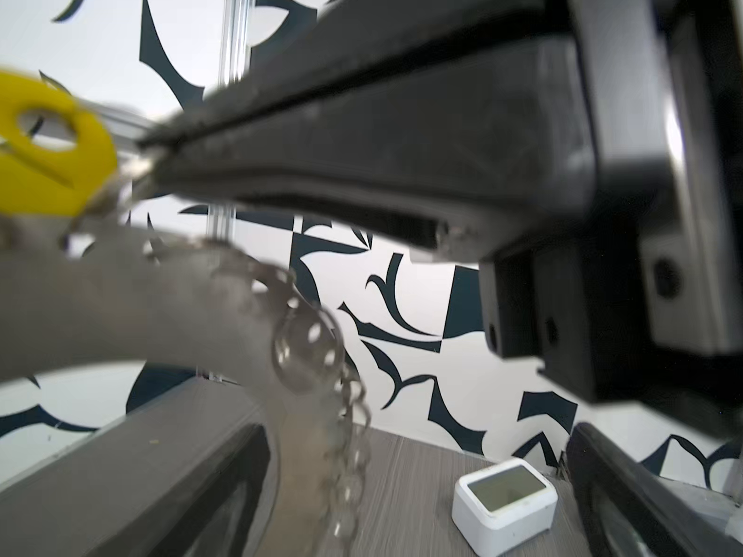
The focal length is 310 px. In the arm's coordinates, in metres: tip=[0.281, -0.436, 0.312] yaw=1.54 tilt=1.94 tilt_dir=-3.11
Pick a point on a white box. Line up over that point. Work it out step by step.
White box: pixel (504, 499)
Spot straight below the gripper: below the picture
Error right in the picture ≈ 0.156 m
Error up in the picture ≈ 0.284 m
Picture right, in the arm's axes = (cos(yaw), sin(yaw)) = (cos(1.54), sin(1.54)) = (0.031, 1.000)
Picture up, in the arm's axes = (-sin(yaw), cos(yaw)) = (-1.000, 0.031)
Move = error right × picture right + error up × picture up = 0.156 × (0.031, 1.000) + 0.284 × (-1.000, 0.031) = (-0.279, 0.165) m
Target = tip + move = (0.281, -0.436) + (-0.279, 0.165) = (0.002, -0.271) m
Length of the move = √((-0.279)² + 0.165²) = 0.324 m
Lined up before the move (within 0.02 m)? 0.324 ≥ 0.02, so no
